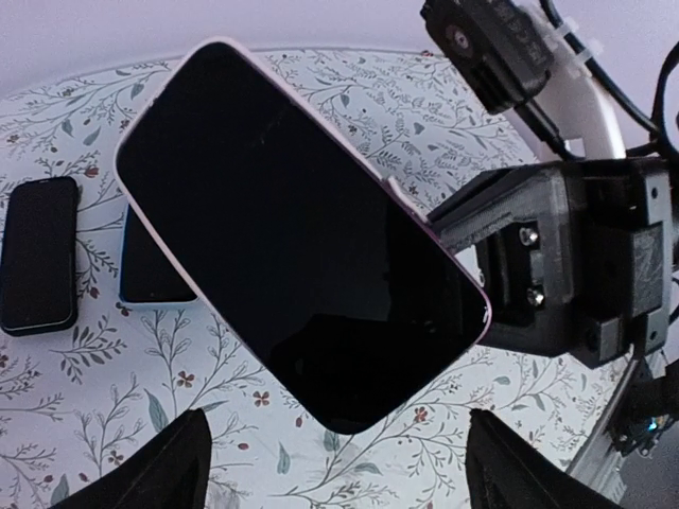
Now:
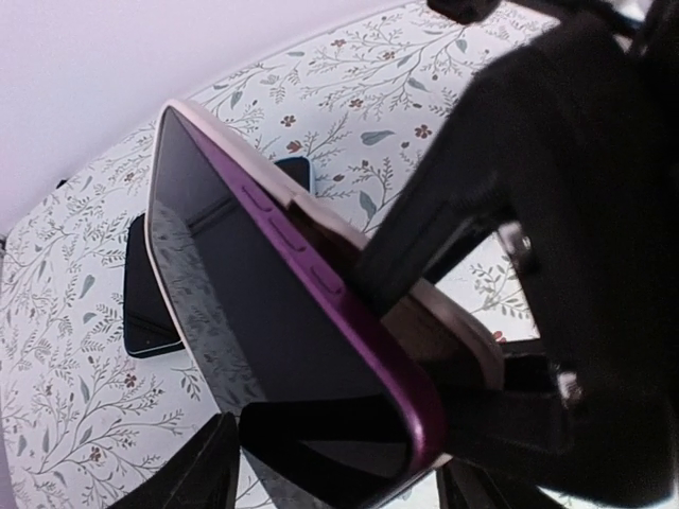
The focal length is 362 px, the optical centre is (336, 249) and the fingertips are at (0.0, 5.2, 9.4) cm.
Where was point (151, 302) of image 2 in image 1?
[34, 277]
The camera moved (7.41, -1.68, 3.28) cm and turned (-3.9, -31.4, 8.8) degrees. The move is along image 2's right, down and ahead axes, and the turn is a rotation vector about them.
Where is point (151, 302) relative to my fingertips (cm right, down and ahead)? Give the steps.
In image 1: (34, 277)
Lens distortion: too large to triangulate
Estimated depth ≈ 29.5 cm
Right of the camera ≈ -16.7 cm
Down from the camera ≈ 4.8 cm
From the fingertips = (right, down, depth) - fingertips = (-16.7, 4.8, 29.5) - (0.0, 5.2, 9.4) = (-16.7, -0.4, 20.1) cm
Would closing now pinch that exact spot? no
